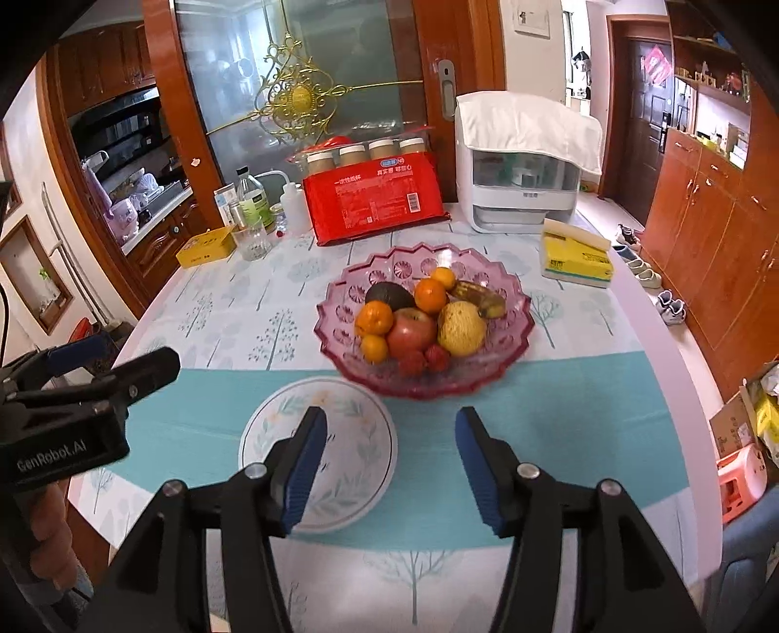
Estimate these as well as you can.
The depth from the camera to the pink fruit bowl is 46.5 cm.
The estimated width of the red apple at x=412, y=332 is 6.4 cm.
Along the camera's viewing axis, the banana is 31.6 cm out.
